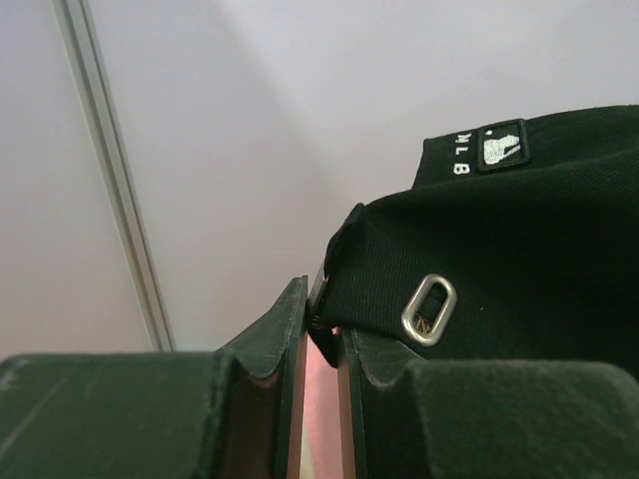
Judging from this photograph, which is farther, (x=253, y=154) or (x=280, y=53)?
(x=253, y=154)

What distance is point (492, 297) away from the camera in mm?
110

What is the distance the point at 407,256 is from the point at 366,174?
1.658 feet

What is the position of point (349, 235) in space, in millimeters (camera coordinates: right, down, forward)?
(7, -2, 109)

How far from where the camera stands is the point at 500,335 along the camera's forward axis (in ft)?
0.347

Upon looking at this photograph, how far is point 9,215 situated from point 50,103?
0.513 ft

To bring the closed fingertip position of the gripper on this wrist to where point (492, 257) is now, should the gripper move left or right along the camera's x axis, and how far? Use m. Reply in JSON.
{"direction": "right", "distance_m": 0.048}

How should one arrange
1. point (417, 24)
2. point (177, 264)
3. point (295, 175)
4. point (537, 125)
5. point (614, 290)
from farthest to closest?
point (177, 264) → point (295, 175) → point (417, 24) → point (537, 125) → point (614, 290)

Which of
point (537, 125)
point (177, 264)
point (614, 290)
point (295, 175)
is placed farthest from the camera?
point (177, 264)

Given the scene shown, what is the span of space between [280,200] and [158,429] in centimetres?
60.6

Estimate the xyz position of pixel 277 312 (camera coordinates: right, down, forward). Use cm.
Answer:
(-1.3, 1.9, 10.7)

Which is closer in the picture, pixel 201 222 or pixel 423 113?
pixel 423 113

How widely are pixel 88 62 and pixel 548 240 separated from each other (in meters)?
0.627

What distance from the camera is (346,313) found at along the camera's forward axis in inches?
4.02

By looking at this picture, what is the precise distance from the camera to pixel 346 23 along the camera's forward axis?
50.9 centimetres

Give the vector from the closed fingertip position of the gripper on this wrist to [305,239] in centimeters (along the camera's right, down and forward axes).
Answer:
(-3.4, -2.5, 50.8)

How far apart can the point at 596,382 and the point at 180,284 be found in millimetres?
746

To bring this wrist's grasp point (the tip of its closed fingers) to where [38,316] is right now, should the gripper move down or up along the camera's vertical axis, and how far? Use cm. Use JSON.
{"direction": "down", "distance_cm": 7.3}

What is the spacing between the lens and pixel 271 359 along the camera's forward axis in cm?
7.5

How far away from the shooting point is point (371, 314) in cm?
9.9

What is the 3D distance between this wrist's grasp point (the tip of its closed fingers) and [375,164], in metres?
0.470

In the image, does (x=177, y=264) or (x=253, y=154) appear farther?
(x=177, y=264)

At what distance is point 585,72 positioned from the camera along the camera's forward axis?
51.8 centimetres

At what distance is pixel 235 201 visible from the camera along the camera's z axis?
63.3cm

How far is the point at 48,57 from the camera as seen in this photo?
487 mm

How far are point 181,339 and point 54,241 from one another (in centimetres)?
34.6

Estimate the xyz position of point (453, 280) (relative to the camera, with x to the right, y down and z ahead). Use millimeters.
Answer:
(36, 10, 108)
